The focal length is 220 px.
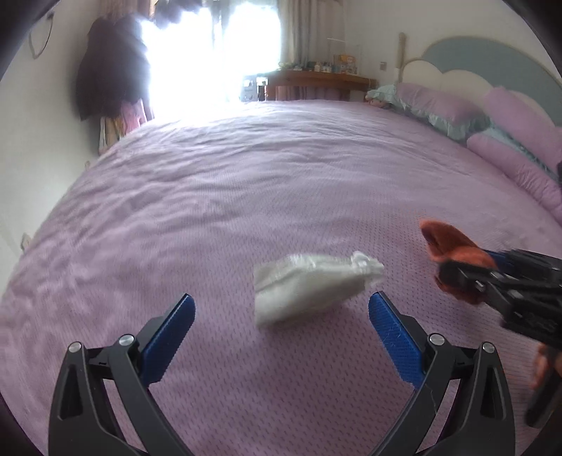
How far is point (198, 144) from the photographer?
44.8 cm

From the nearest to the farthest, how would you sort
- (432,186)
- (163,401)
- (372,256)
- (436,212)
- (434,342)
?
(434,342)
(163,401)
(372,256)
(436,212)
(432,186)

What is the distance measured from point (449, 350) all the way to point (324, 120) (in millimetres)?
727

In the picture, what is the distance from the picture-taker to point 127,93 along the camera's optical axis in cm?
115.6

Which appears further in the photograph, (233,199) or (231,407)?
(233,199)

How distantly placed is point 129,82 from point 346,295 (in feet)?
6.806

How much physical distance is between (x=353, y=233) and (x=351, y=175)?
0.145 meters

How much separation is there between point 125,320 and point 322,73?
6.814 ft

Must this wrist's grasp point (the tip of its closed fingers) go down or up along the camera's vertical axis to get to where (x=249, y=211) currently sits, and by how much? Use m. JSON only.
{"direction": "up", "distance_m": 0.060}

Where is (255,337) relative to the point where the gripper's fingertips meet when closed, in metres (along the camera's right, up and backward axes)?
(-0.018, -0.033, 0.000)

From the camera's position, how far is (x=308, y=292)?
120 mm

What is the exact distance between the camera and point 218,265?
177mm

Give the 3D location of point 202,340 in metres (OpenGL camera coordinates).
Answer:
(-0.054, -0.072, -0.126)

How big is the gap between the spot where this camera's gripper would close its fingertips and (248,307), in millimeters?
34

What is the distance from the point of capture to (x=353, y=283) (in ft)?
0.409

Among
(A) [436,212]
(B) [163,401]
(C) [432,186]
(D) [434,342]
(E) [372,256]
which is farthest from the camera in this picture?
(C) [432,186]

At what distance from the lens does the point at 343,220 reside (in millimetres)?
223

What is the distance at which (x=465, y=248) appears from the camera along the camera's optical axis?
5.53 inches

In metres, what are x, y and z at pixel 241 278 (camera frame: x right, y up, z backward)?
(-0.032, -0.035, -0.167)

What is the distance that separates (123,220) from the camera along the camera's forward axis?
232 mm

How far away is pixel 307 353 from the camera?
122 mm

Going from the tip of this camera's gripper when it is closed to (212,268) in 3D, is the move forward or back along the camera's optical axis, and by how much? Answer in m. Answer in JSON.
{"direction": "forward", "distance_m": 0.043}

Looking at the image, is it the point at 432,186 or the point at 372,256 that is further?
the point at 432,186

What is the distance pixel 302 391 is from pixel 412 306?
108 mm

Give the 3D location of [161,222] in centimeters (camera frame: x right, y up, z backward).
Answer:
(-14.1, 1.4, -22.5)

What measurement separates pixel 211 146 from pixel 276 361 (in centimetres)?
44.2

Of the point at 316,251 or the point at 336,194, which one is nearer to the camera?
the point at 316,251
